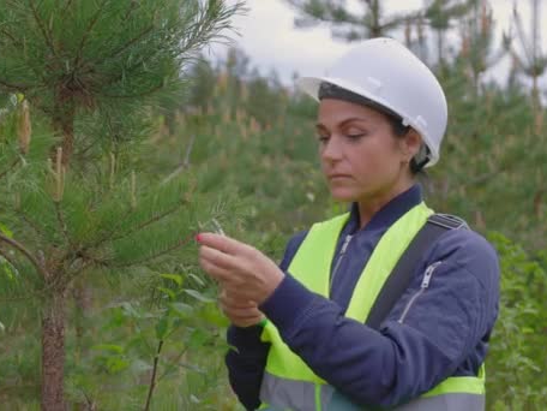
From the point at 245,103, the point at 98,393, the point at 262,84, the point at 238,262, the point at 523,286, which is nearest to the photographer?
the point at 238,262

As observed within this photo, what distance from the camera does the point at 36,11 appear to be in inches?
98.1

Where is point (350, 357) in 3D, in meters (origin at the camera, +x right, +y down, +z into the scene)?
(0.14, 0.27, 1.65)

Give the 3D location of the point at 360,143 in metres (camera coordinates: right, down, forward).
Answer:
(0.18, -0.13, 1.96)

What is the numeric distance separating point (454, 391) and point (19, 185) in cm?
111

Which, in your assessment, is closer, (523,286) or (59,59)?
(59,59)

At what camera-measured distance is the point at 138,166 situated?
3329 millimetres

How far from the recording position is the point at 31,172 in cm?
224

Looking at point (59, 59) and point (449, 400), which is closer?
point (449, 400)

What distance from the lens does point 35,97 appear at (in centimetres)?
275

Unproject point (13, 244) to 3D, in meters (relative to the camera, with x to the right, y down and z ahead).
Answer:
(-0.70, 0.10, 2.48)

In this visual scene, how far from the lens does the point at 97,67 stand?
267cm

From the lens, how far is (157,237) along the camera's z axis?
2.39 m

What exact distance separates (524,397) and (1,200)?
3374 mm

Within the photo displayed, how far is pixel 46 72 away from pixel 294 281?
4.25 feet

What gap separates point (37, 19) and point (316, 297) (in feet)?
4.22

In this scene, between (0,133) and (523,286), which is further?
(523,286)

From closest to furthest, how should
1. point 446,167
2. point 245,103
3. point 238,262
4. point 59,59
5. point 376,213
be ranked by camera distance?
1. point 238,262
2. point 376,213
3. point 59,59
4. point 446,167
5. point 245,103

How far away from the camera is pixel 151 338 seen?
2652 mm

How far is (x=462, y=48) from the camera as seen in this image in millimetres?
8849

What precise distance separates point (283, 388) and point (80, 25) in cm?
119

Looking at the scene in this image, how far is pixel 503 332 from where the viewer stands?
15.9ft

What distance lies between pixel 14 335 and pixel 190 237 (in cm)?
259
